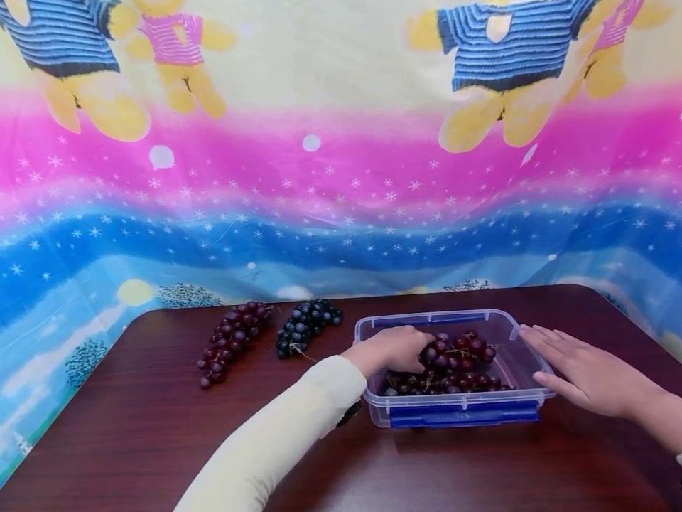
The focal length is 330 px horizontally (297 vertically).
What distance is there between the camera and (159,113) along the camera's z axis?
50.3 cm

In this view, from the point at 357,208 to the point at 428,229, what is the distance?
13.5 centimetres

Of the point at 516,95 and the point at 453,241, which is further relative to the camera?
the point at 453,241

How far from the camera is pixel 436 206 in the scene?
1.824 ft

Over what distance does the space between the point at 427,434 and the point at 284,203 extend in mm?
444

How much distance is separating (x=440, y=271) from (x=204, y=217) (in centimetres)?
47.4

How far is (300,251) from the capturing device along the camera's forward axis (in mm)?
629

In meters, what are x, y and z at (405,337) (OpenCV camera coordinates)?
(0.093, 0.131, 0.483)

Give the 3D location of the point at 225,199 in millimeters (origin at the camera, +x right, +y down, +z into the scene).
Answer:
(-209, -114, 600)

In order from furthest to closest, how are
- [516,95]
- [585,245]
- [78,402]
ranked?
[585,245], [78,402], [516,95]

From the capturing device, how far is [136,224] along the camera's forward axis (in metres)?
0.60

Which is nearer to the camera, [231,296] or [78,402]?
[78,402]

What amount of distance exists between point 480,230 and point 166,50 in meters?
0.60

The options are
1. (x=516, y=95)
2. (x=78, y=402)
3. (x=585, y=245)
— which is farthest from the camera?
(x=585, y=245)

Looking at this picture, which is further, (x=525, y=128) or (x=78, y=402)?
(x=78, y=402)

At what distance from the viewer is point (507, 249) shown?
694mm

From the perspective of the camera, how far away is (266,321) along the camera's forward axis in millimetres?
655

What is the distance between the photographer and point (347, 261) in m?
0.66

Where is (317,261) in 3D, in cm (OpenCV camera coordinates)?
(-4.5, 1.3, 64.5)

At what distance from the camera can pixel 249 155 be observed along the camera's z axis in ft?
1.70

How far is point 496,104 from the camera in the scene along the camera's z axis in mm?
448

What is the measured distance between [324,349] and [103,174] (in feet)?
1.68

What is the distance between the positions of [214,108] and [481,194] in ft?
1.44
